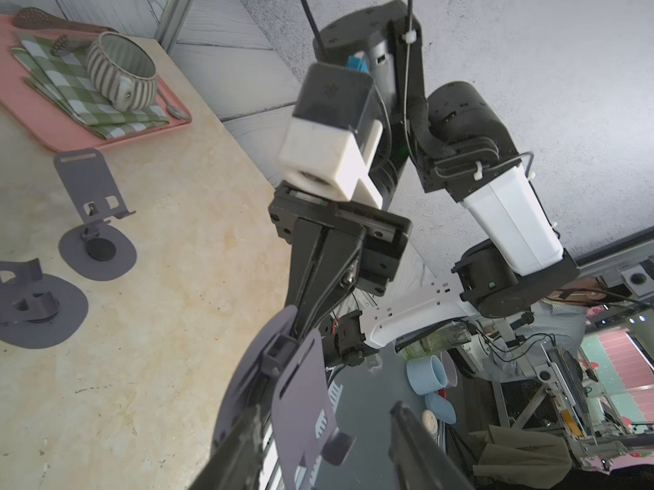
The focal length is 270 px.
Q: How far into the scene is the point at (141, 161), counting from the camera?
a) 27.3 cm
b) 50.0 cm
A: b
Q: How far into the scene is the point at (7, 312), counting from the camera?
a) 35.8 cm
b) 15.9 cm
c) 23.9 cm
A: c
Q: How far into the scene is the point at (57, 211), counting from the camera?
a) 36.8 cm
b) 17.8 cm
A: a
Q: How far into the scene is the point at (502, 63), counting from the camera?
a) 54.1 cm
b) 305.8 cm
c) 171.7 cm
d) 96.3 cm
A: a
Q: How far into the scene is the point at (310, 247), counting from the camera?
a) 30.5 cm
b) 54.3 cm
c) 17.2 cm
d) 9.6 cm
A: c
